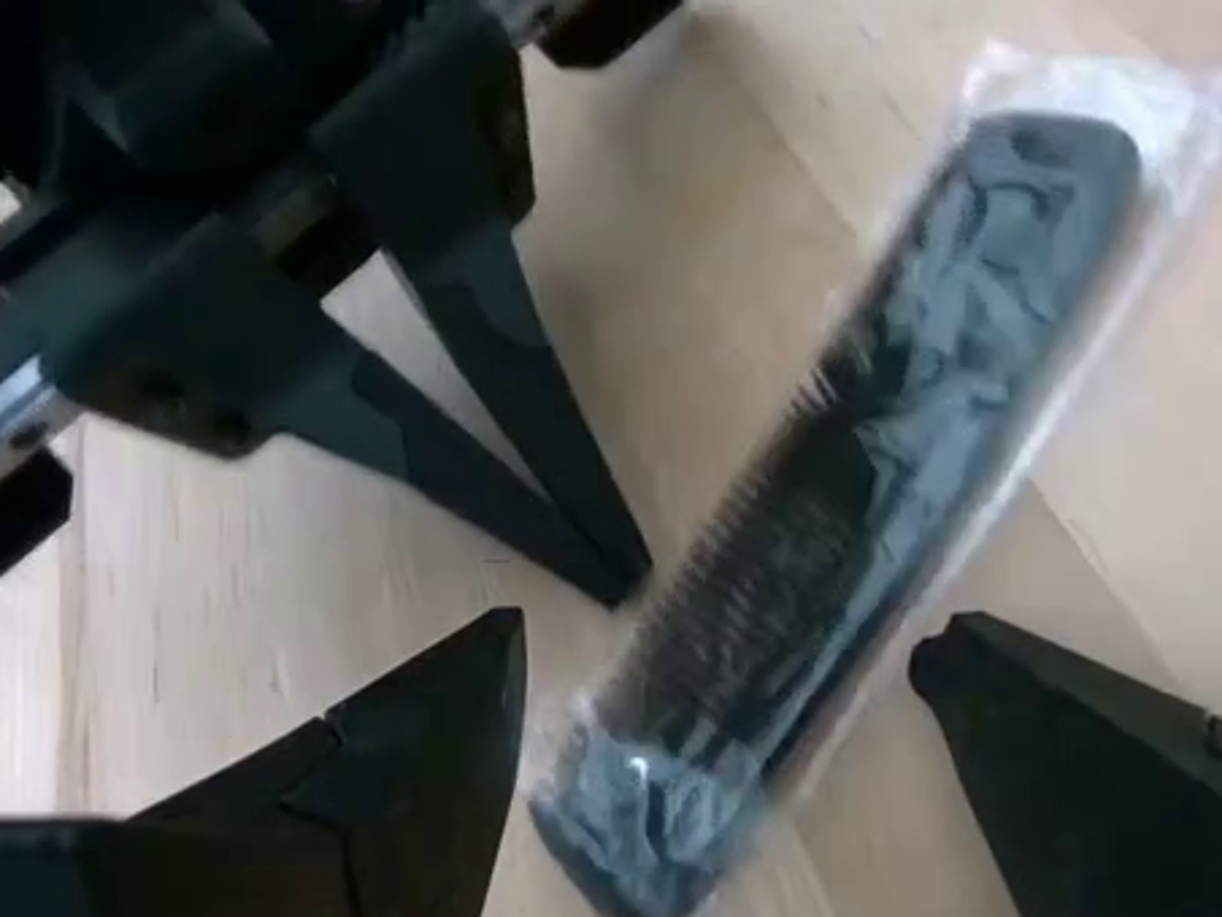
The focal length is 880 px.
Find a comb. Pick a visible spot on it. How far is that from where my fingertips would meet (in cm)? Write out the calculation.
Where the fingertips would meet: pixel (726, 639), depth ≈ 10.9 cm
Comb: pixel (885, 463), depth ≈ 11.5 cm
Ahead = object depth - fingertip depth = 11.5 - 10.9 = 0.6 cm
Right of the fingertips ≈ 2.1 cm
Down from the fingertips ≈ -2.2 cm
Distance = √(ahead² + right² + down²) = √(0.6² + 2.1² + (-2.2)²) = 3.1 cm
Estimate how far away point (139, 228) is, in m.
0.121
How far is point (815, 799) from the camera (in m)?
0.105
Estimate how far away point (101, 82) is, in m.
0.110
